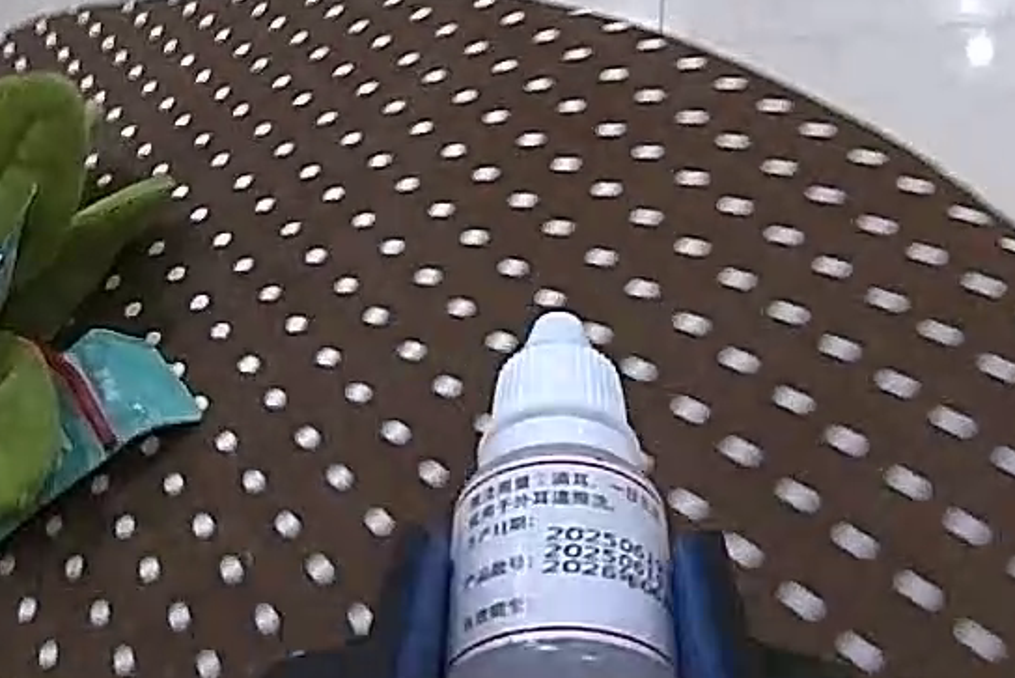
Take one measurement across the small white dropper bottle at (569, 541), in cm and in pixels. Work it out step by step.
Real span ≈ 2.2 cm
Opposite edges: (450, 541), (670, 541)
Span in pixels = 670 - 450 = 220 px
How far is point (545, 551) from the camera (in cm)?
10.8
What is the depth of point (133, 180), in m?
0.235
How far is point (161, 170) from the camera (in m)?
0.239
